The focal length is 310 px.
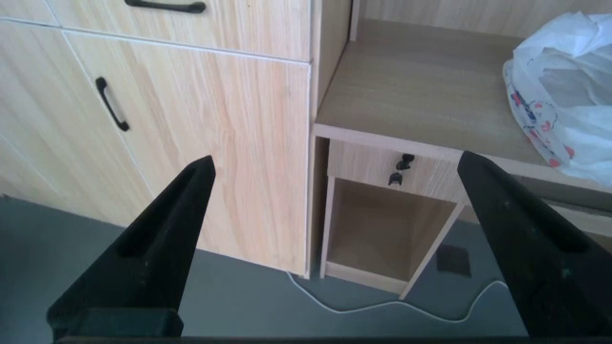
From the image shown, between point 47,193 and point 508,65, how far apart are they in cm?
155.1

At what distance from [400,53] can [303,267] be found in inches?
26.67

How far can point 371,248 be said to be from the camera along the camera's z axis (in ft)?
3.362

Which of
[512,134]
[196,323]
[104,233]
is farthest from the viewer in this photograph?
[104,233]

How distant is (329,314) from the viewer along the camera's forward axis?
1022 millimetres

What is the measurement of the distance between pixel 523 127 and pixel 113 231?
139.6 centimetres

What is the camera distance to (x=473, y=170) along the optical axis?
0.394 ft

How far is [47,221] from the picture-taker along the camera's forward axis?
133.3 cm

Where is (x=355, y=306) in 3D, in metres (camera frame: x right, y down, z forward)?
(0.169, 0.421, 1.036)

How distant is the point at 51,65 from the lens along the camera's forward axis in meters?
0.649

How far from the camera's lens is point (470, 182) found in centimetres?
12.3

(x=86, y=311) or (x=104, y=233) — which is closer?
(x=86, y=311)

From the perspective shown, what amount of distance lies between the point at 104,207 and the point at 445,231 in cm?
113.8

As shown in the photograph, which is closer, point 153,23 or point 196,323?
point 153,23

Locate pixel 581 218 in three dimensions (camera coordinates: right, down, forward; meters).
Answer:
(0.504, 0.072, 0.567)

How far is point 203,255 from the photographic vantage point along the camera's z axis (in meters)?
1.139

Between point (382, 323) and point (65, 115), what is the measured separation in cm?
106.6

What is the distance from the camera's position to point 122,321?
0.066 meters

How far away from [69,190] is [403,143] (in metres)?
1.188

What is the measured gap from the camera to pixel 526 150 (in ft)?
1.688

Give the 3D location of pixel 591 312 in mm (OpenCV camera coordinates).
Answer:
(62, 29, 68)

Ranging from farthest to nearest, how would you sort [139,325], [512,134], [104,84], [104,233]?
[104,233], [104,84], [512,134], [139,325]

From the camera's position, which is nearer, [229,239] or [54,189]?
[229,239]
